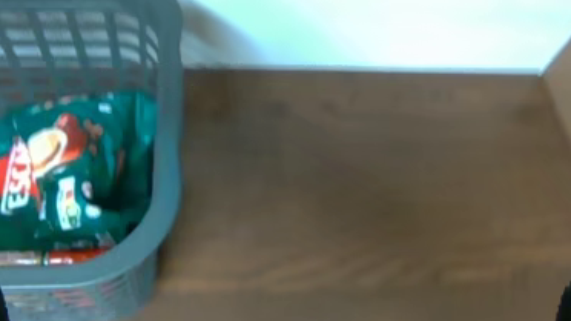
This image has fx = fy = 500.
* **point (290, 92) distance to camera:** 77.4 cm.
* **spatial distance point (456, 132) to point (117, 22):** 52.0 cm.
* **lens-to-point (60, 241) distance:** 46.3 cm.
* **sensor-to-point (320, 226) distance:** 66.2 cm.
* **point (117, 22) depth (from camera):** 49.7 cm.
